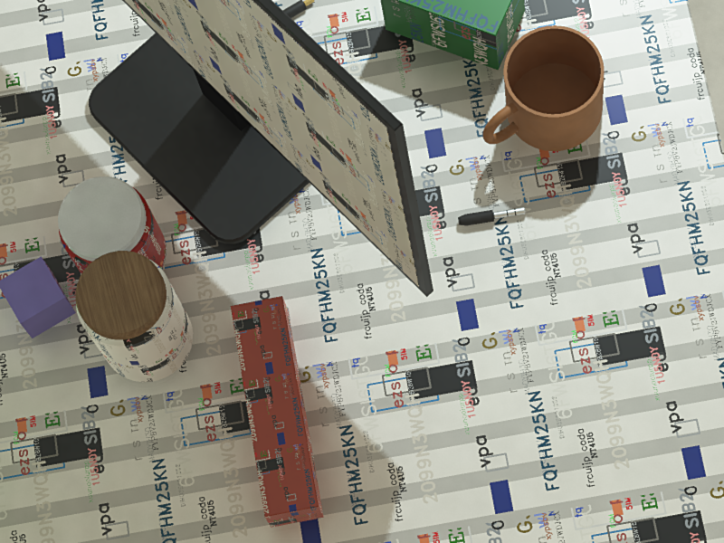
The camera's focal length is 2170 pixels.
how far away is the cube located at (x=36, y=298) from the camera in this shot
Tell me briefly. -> Roughly 2.00 m from the viewpoint.
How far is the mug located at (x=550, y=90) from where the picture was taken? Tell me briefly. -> Looks like 2.06 m.
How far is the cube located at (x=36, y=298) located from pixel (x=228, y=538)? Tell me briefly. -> Just about 0.28 m.
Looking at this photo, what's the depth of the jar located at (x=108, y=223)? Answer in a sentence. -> The jar located at (x=108, y=223) sits about 1.95 m away.
